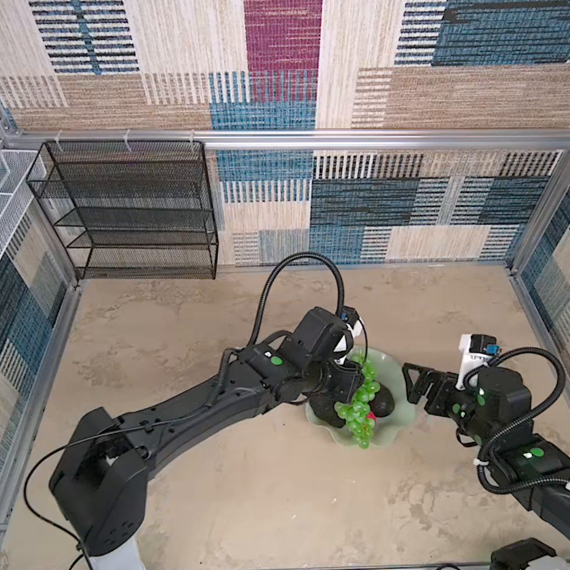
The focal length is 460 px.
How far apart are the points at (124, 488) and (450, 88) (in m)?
0.90
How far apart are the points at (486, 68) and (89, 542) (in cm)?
99.3
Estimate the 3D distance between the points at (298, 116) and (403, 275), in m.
0.50
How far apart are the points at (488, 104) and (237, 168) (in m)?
0.54
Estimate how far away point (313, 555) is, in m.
0.80
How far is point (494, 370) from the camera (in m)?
0.65
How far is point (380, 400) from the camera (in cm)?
91.6
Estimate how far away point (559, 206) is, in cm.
109.0
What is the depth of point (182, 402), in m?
0.52
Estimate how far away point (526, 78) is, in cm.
89.3
